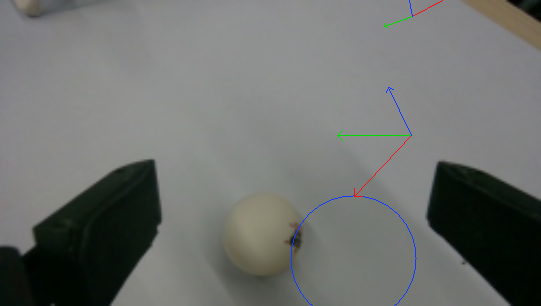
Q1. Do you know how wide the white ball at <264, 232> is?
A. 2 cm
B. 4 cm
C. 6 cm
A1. B

